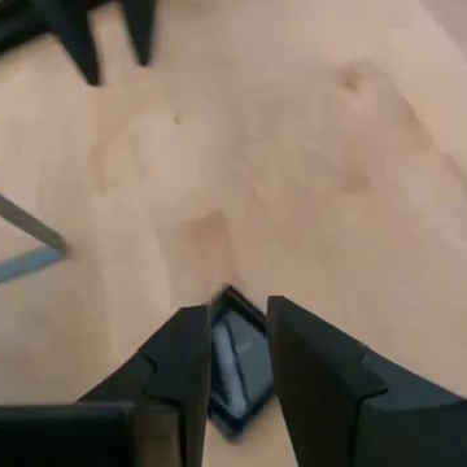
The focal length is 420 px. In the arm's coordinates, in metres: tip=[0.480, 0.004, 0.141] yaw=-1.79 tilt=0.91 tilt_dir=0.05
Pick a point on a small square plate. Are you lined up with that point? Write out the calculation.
Small square plate: pixel (238, 375)
Going straight down, the gripper lands at: (295, 394)
Error right in the image ≈ -0.029 m
Error up in the image ≈ 0.011 m
Image right, in the arm's axes = (cos(yaw), sin(yaw)) = (cos(-1.79), sin(-1.79)) = (-0.217, -0.976)
Image up, in the arm's axes = (-sin(yaw), cos(yaw)) = (0.976, -0.217)
Move = error right × image right + error up × image up = -0.029 × (-0.217, -0.976) + 0.011 × (0.976, -0.217) = (0.017, 0.026) m
Target = tip + move = (0.480, 0.004) + (0.017, 0.026) = (0.497, 0.030) m
Distance to move = √(0.017² + 0.026²) = 0.031 m
Lined up (within 0.02 m)? 0.031 ≥ 0.02, so no
